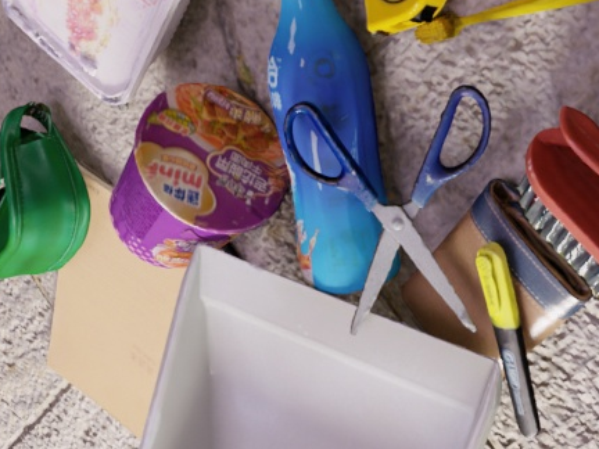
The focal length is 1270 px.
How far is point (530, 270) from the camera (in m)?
0.754
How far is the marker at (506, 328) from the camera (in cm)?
74.2
